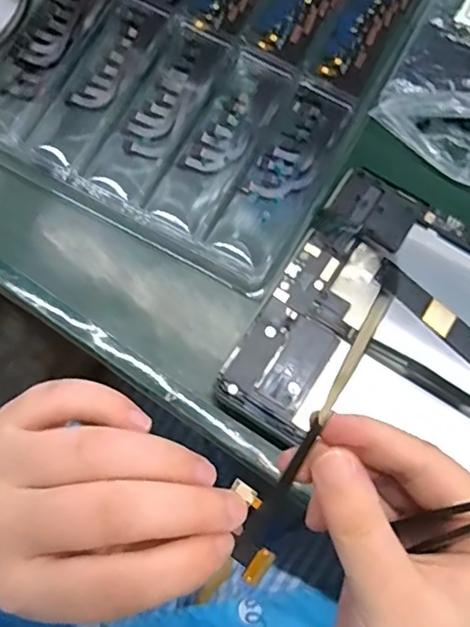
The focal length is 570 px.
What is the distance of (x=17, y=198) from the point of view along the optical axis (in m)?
0.341

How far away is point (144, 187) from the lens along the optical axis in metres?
0.336

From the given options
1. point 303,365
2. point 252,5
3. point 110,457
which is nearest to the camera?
point 110,457

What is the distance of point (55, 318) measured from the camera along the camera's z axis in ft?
1.061

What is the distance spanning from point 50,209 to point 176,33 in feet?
0.447

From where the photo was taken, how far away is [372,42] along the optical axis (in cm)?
37.8

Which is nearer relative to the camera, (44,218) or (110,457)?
(110,457)

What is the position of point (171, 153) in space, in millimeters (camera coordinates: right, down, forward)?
(-38, -94, 349)

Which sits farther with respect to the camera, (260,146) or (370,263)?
(260,146)

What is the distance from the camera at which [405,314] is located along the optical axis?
0.307 meters

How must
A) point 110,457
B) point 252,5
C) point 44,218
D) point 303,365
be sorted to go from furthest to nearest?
point 252,5 > point 44,218 > point 303,365 > point 110,457

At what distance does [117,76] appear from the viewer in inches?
14.29

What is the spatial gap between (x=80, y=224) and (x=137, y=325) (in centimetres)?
7.0

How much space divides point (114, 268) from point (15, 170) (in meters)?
0.084

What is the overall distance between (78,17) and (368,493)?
336 mm

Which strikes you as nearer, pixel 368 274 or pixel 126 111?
pixel 368 274

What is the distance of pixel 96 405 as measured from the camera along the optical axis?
0.175m

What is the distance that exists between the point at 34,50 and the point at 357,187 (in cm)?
21.9

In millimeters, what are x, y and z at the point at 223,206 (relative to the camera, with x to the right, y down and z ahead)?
(-7, -62, 341)

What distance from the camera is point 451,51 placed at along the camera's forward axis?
14.59 inches

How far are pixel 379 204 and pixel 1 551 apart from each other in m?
0.252

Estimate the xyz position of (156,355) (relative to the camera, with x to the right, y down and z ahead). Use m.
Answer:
(-0.045, 0.025, 0.323)

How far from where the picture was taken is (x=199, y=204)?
341mm
